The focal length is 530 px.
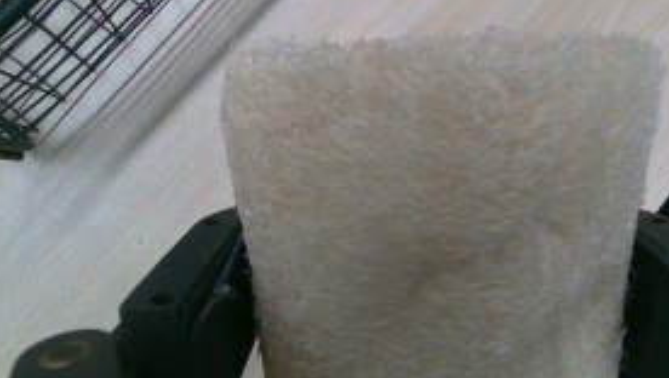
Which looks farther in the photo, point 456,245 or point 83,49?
point 83,49

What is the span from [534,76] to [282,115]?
0.101 feet

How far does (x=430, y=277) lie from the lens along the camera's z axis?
6.8 cm

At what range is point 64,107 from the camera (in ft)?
0.60

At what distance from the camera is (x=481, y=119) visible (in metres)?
0.06

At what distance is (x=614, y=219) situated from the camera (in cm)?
6.9

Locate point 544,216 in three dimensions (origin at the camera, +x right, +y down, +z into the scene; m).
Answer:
(0.027, 0.004, 0.065)

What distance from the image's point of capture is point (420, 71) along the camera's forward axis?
0.198 feet

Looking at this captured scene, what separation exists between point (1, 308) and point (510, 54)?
0.19 meters

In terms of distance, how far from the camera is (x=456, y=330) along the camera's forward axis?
0.07 m

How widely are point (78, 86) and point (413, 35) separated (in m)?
0.12

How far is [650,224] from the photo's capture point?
8.3 centimetres

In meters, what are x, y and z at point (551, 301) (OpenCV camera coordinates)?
(0.030, 0.015, 0.069)

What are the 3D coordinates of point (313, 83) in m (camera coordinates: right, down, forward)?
(-0.002, -0.013, 0.064)

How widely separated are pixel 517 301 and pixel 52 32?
0.577 feet

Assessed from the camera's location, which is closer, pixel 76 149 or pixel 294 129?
pixel 294 129

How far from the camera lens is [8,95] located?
0.18 metres

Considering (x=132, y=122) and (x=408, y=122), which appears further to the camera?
(x=132, y=122)

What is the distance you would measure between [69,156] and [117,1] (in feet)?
0.18

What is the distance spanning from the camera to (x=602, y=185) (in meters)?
0.07
